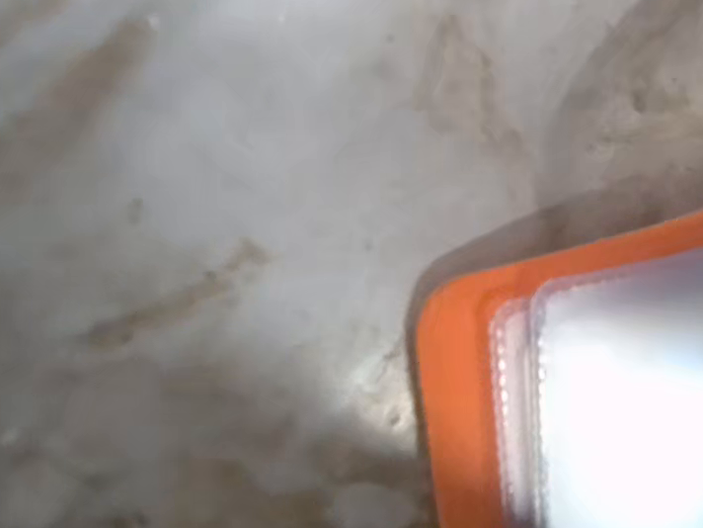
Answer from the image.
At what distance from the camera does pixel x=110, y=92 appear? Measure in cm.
7.1
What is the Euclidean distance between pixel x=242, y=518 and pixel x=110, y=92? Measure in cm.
4.6
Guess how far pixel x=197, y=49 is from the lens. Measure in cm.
7.2
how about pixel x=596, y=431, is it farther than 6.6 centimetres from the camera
Yes
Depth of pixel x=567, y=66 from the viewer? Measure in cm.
8.7
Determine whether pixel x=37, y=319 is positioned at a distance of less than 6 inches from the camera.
Yes
